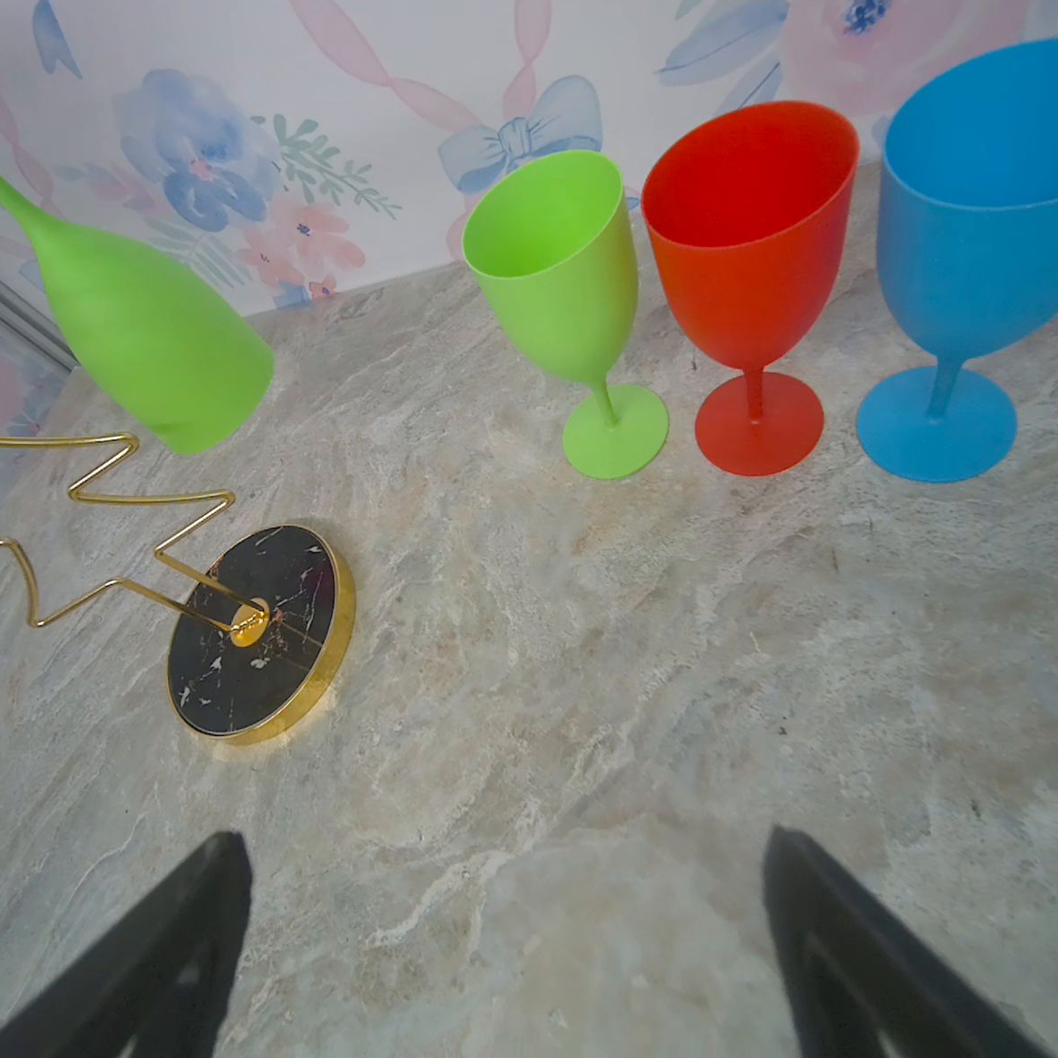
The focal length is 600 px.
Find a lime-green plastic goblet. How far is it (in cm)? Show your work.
Location: (548, 242)
Opposite edges: (532, 162), (594, 477)
Size in the image = √((594 − 532)² + (477 − 162)²) = 321 px
Physical size ≈ 18.4 cm
Distance from the camera = focal length × physical size / size in the image = 600 × 18.4 / 321 = 34.4 cm
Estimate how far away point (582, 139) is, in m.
0.495
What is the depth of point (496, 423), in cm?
46.8
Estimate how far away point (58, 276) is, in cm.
28.2
